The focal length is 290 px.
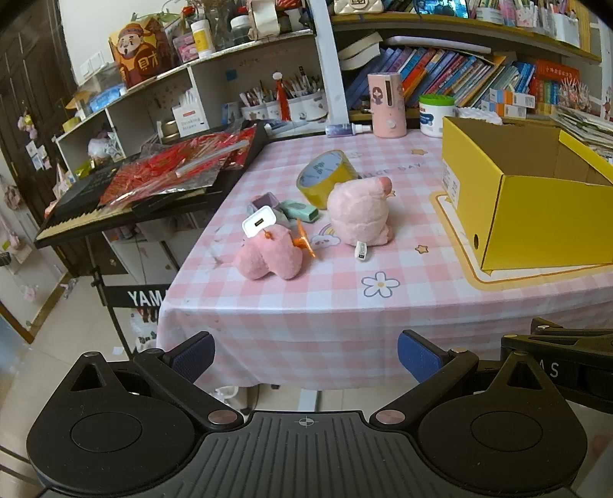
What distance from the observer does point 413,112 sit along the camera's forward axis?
696mm

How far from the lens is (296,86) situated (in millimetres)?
843

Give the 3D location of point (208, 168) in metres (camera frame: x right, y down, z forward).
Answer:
(-0.204, -0.196, 0.540)

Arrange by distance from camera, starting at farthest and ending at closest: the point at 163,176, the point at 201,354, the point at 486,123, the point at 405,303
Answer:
the point at 163,176, the point at 486,123, the point at 405,303, the point at 201,354

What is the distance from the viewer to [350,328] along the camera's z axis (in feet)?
1.01

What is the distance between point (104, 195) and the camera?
27.74 inches

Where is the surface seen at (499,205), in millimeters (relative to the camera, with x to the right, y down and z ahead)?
(188, -58, 233)

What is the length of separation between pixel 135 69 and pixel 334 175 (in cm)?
83.2

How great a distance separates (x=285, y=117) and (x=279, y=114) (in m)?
0.21

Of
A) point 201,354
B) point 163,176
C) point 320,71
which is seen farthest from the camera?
point 320,71

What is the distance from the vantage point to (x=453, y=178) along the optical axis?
14.52 inches

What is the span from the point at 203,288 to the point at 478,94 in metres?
0.91

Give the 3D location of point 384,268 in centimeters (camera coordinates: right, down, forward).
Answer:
(8.8, 0.5, 32.5)

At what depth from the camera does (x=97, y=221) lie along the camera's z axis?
64.8 centimetres

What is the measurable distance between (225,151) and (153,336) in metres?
1.01

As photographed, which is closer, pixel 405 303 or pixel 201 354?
pixel 201 354

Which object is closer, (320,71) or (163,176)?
(163,176)

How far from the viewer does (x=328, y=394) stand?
3.208ft

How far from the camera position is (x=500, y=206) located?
0.23 metres

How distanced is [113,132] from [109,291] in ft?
2.27

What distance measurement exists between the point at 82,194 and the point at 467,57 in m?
1.37

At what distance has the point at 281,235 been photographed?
322mm
